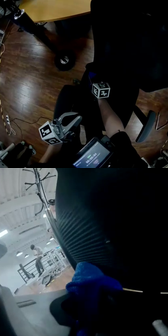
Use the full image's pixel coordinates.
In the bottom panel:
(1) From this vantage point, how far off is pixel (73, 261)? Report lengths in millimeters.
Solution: approximately 440 millimeters
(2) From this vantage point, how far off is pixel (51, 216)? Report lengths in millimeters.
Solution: approximately 397 millimeters
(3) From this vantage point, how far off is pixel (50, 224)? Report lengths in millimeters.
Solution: approximately 405 millimeters
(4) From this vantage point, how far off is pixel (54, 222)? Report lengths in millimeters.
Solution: approximately 403 millimeters
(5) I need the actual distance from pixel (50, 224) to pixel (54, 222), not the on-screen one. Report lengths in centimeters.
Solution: approximately 3 centimeters
